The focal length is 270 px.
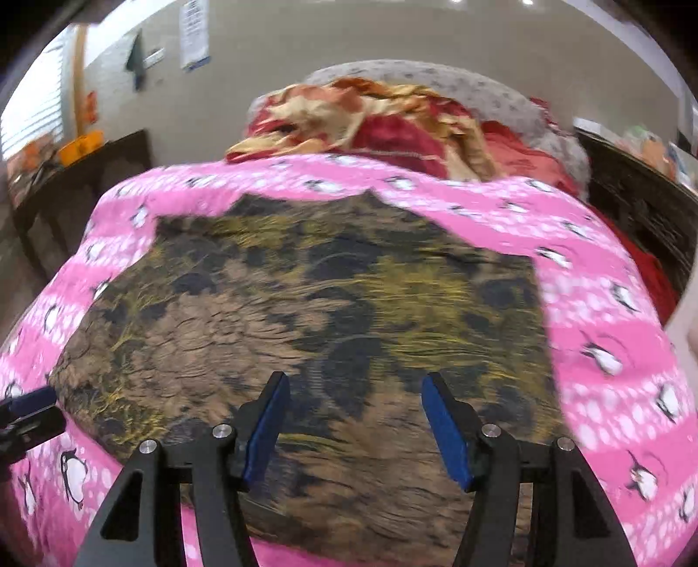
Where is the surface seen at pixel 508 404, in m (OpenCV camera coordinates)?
(0.105, 0.064, 0.150)

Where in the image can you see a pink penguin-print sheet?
(589, 313)

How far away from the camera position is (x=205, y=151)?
1131 millimetres

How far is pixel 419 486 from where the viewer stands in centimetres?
12.3

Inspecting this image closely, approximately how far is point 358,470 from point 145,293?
0.817ft

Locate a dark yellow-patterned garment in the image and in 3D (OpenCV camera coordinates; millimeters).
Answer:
(332,313), at (-14, 4, 202)

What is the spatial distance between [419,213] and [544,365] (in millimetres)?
205

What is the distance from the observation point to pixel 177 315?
0.197 metres

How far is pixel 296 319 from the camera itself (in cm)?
19.9

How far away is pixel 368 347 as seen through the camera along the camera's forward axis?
7.36 inches

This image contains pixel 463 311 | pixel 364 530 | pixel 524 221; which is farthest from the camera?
pixel 524 221

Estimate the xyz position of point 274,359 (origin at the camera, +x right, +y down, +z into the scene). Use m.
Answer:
(-0.053, 0.035, 0.179)

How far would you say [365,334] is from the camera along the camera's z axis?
19.3cm

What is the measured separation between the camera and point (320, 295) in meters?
0.212

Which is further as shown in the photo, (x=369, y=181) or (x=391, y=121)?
(x=391, y=121)

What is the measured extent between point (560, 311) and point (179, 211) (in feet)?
1.519

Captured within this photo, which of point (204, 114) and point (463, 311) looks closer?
point (463, 311)

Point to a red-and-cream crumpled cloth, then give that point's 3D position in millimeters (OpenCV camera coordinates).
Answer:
[384,117], at (90, -513, 590)

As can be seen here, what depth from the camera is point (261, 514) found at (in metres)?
0.107

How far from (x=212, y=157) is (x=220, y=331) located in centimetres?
143.0
